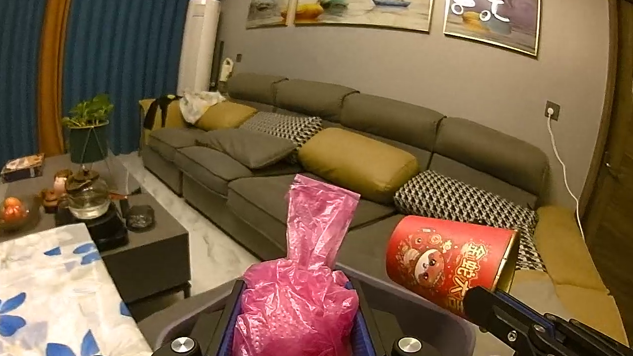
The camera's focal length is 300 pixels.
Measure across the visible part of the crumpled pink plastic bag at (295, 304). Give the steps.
Actual size ~ 3.9 cm
Edges: (241, 294), (355, 315)
Size in pixels = sqrt((355 - 241)**2 + (315 - 294)**2) = 116 px
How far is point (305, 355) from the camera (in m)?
0.088
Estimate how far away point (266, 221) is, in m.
1.288
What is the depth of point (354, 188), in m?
1.512
